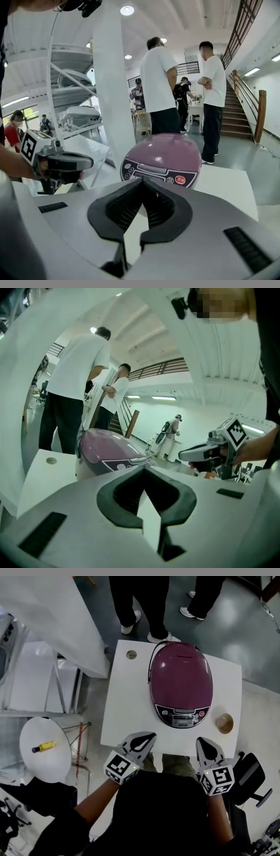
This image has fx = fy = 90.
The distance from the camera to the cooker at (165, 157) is 24.3 cm.
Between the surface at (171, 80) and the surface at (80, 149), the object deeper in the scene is the surface at (80, 149).
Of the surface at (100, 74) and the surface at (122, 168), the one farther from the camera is the surface at (100, 74).
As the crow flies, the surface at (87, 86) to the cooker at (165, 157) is 101.8 cm.
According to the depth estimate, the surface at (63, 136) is 63.7 cm from the camera.
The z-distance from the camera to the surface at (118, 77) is 70.4 cm.
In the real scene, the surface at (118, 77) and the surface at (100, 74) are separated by 17.5 cm, point to point.
